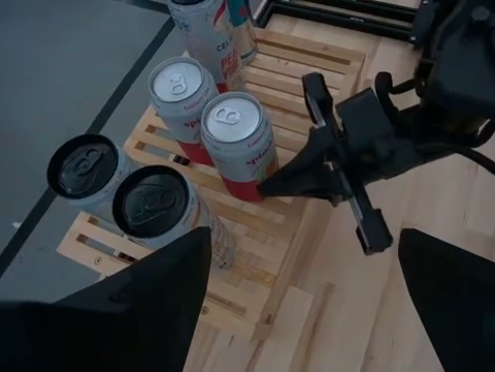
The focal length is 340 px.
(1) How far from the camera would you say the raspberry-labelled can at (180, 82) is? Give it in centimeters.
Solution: ~31.5 cm.
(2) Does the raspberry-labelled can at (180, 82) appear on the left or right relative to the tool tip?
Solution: Left.
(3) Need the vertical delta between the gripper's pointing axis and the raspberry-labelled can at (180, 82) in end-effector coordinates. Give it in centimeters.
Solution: 4.3 cm up.
